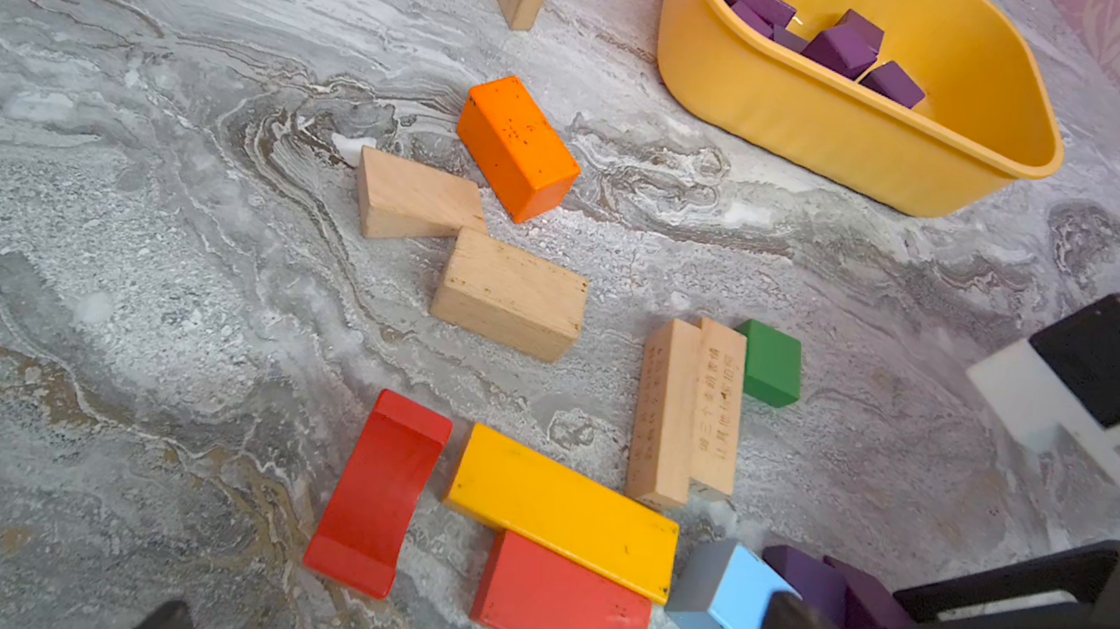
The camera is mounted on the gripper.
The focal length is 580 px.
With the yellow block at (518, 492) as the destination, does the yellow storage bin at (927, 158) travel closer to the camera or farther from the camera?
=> closer
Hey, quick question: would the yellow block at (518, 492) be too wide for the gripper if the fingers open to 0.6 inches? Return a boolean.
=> true
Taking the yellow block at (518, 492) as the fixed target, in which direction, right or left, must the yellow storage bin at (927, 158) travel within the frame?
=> left
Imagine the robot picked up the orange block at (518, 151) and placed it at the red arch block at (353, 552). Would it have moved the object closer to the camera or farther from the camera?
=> closer
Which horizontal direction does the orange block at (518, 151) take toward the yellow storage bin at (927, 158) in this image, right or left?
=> right
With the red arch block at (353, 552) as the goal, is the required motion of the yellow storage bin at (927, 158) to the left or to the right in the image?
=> left
